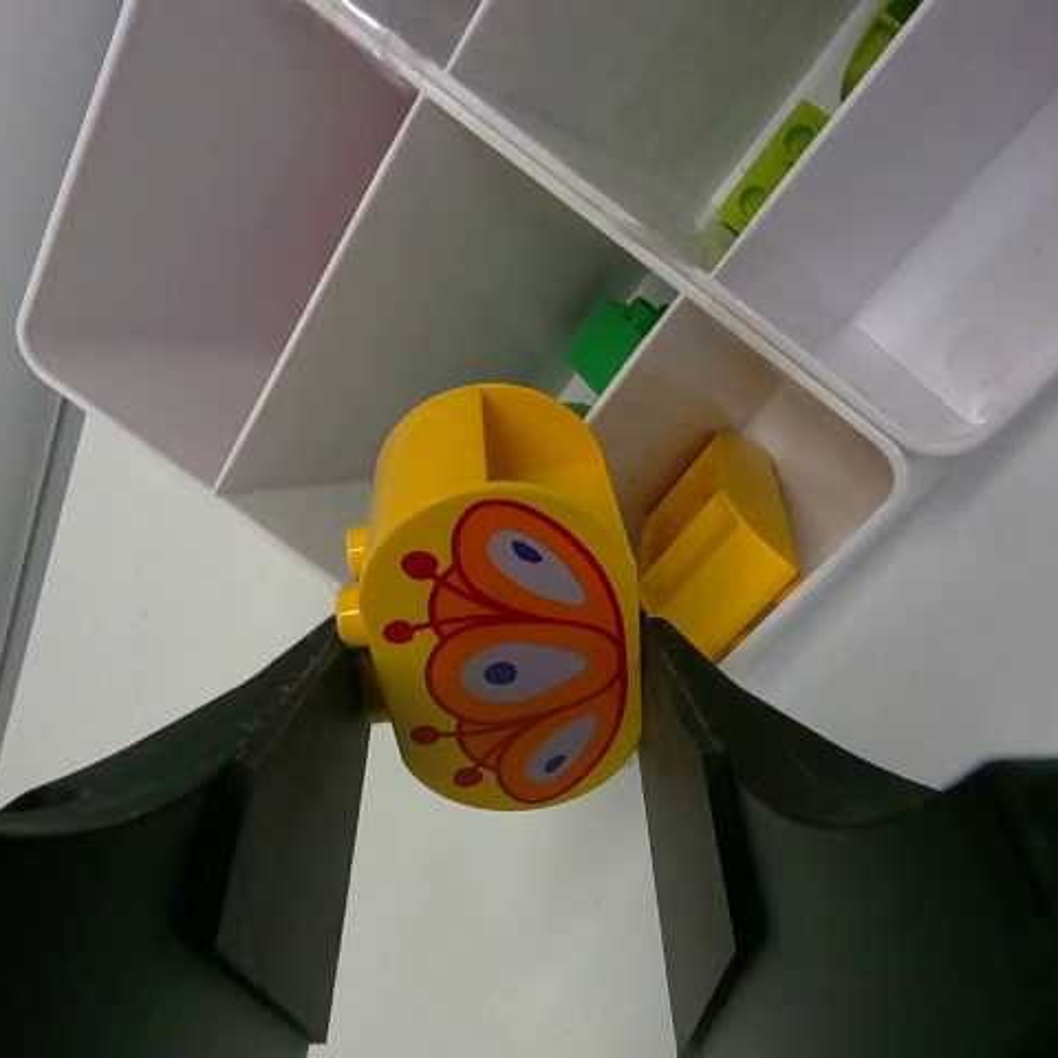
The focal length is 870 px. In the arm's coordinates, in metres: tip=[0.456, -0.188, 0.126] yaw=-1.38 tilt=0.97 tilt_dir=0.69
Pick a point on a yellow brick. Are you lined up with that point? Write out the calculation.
Yellow brick: at (503, 607)
Where the gripper would land, going straight down: (504, 637)
Offset right in the picture ≈ 0.016 m
Offset up in the picture ≈ 0.009 m
Picture right, in the arm's axes = (cos(yaw), sin(yaw)) = (cos(-1.38), sin(-1.38)) = (0.190, -0.982)
Picture up, in the arm's axes = (-sin(yaw), cos(yaw)) = (0.982, 0.190)
Move = offset right × picture right + offset up × picture up = 0.016 × (0.190, -0.982) + 0.009 × (0.982, 0.190) = (0.012, -0.014) m
Goal = tip + move = (0.456, -0.188) + (0.012, -0.014) = (0.468, -0.202) m
Length of the move = √(0.012² + (-0.014)²) = 0.018 m
Lined up (within 0.02 m)? 0.018 < 0.02, so yes
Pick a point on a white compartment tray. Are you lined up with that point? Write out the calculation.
White compartment tray: at (162, 197)
Where the gripper would land, going straight down: (504, 637)
Offset right in the picture ≈ -0.078 m
Offset up in the picture ≈ 0.086 m
Picture right, in the arm's axes = (cos(yaw), sin(yaw)) = (cos(-1.38), sin(-1.38)) = (0.190, -0.982)
Picture up, in the arm's axes = (-sin(yaw), cos(yaw)) = (0.982, 0.190)
Move = offset right × picture right + offset up × picture up = -0.078 × (0.190, -0.982) + 0.086 × (0.982, 0.190) = (0.070, 0.093) m
Goal = tip + move = (0.456, -0.188) + (0.070, 0.093) = (0.526, -0.095) m
Length of the move = √(0.070² + 0.093²) = 0.116 m
Lined up (within 0.02 m)? 0.116 ≥ 0.02, so no
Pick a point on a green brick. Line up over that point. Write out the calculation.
Green brick: at (607, 342)
Where the gripper would land, going straight down: (504, 637)
Offset right in the picture ≈ -0.022 m, after correcting for the viewing angle (in raw pixels, the point is right of the landing spot)
Offset up in the picture ≈ 0.061 m
Picture right, in the arm's axes = (cos(yaw), sin(yaw)) = (cos(-1.38), sin(-1.38)) = (0.190, -0.982)
Picture up, in the arm's axes = (-sin(yaw), cos(yaw)) = (0.982, 0.190)
Move = offset right × picture right + offset up × picture up = -0.022 × (0.190, -0.982) + 0.061 × (0.982, 0.190) = (0.056, 0.033) m
Goal = tip + move = (0.456, -0.188) + (0.056, 0.033) = (0.512, -0.155) m
Length of the move = √(0.056² + 0.033²) = 0.065 m
Lined up before moving (within 0.02 m)? 0.065 ≥ 0.02, so no
